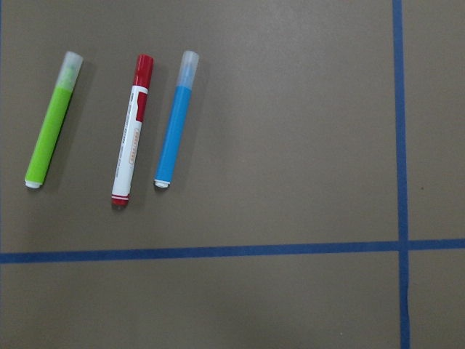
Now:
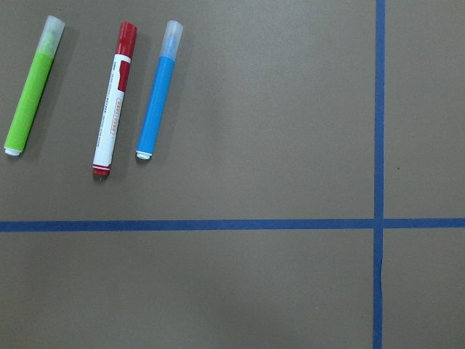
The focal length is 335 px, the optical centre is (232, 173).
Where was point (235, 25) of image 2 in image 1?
[249, 52]
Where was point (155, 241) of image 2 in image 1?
[176, 270]
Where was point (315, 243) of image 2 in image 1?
[339, 268]
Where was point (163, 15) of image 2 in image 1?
[179, 46]
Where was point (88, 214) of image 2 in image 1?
[108, 244]
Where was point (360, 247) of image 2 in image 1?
[386, 271]
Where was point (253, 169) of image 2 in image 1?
[272, 194]
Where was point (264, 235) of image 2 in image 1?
[286, 262]
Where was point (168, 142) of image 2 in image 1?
[186, 169]
